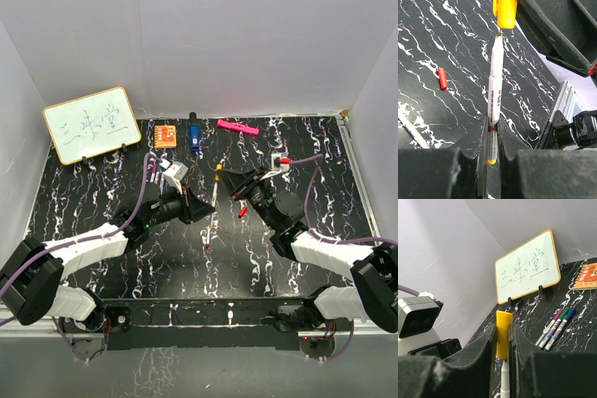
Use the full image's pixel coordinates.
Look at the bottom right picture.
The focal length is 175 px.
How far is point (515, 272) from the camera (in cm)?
70.5
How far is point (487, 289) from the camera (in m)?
0.836
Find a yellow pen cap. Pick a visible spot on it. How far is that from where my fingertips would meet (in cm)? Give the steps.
Where the fingertips would meet: at (503, 326), depth ≈ 14.9 cm
Yellow pen cap: at (503, 334), depth ≈ 14.6 cm
Forward = object depth - fingertip depth = 14.6 - 14.9 = -0.3 cm
Right of the fingertips ≈ 0.1 cm
Down from the fingertips ≈ 0.6 cm
Total distance = sqrt(forward^2 + right^2 + down^2) = sqrt((-0.3)^2 + 0.1^2 + 0.6^2) = 0.7 cm
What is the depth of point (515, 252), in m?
0.721
